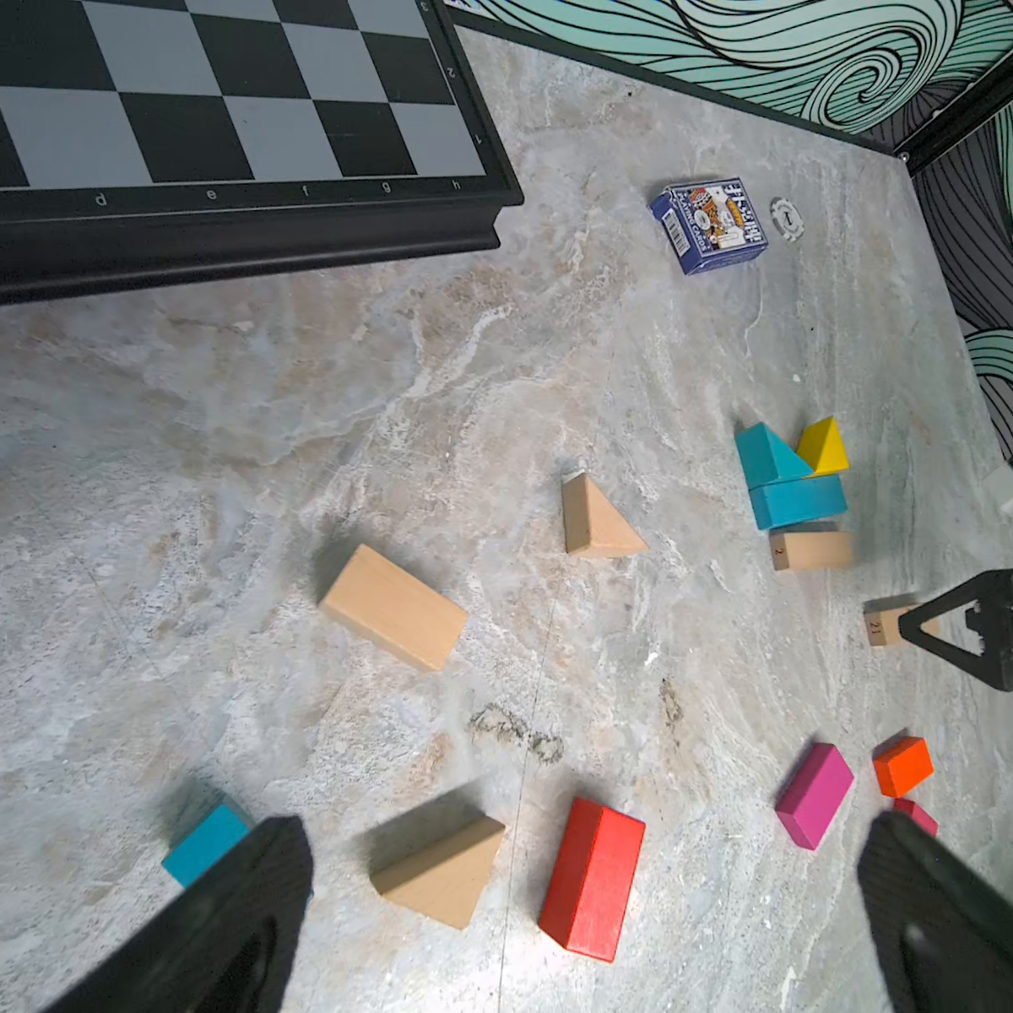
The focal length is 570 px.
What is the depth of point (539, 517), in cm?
33.0
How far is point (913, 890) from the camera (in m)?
0.079
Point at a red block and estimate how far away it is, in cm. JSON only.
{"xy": [582, 919], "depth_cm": 26.4}
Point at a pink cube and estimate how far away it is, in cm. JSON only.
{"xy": [824, 778], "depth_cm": 37.4}
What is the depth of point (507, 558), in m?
0.315
